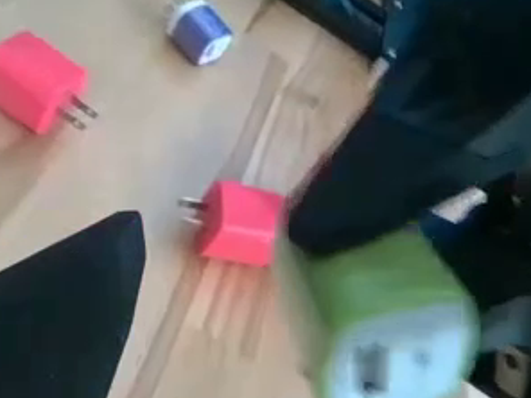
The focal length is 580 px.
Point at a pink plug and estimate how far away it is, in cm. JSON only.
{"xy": [31, 85], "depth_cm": 28.1}
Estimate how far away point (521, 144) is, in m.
0.118
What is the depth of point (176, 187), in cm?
32.8
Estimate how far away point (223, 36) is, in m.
0.399
